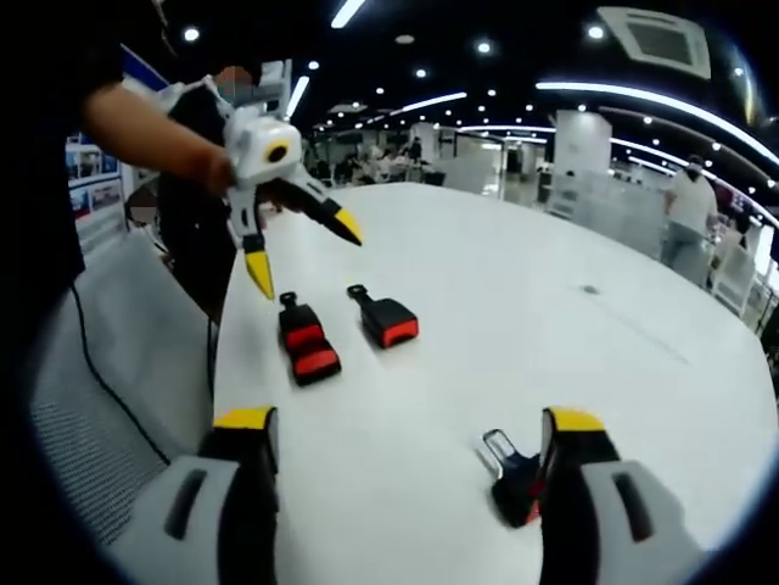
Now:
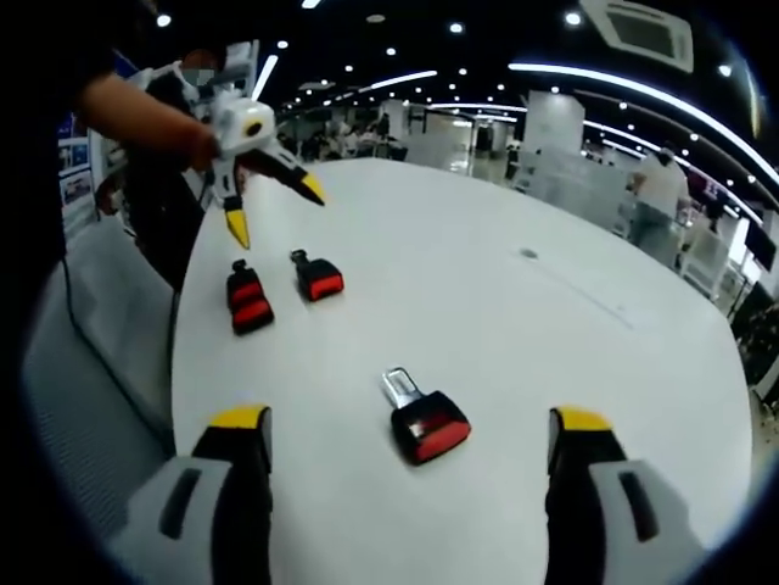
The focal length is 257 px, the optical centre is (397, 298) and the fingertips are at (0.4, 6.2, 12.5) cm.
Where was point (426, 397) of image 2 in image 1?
[527, 461]
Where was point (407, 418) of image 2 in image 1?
[511, 485]
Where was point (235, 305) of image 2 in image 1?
[292, 350]
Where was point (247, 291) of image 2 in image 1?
[305, 334]
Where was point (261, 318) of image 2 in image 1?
[326, 369]
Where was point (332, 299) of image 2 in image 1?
[404, 345]
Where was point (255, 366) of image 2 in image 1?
[323, 422]
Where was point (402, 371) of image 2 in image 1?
[500, 433]
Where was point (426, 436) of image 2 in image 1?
[532, 501]
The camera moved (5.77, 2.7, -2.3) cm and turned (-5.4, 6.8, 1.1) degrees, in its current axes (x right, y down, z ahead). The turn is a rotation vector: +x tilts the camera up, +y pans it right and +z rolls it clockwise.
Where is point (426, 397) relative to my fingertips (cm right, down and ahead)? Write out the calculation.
In image 1: (527, 461)
Lens distortion: too large to triangulate
Estimated depth ≈ 19.0 cm
Right of the camera ≈ 2.3 cm
Down from the camera ≈ 7.8 cm
Offset = (right, down, depth) - fingertips = (2.3, 7.8, 19.0) - (0.4, 6.2, 12.5) = (1.9, 1.6, 6.5) cm
Would the fingertips close on that exact spot? no
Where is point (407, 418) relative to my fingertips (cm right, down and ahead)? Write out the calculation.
In image 1: (511, 485)
Lens distortion: too large to triangulate
Estimated depth ≈ 17.5 cm
Right of the camera ≈ 0.7 cm
Down from the camera ≈ 8.9 cm
Offset = (right, down, depth) - fingertips = (0.7, 8.9, 17.5) - (0.4, 6.2, 12.5) = (0.3, 2.7, 5.0) cm
Would the fingertips close on that exact spot? no
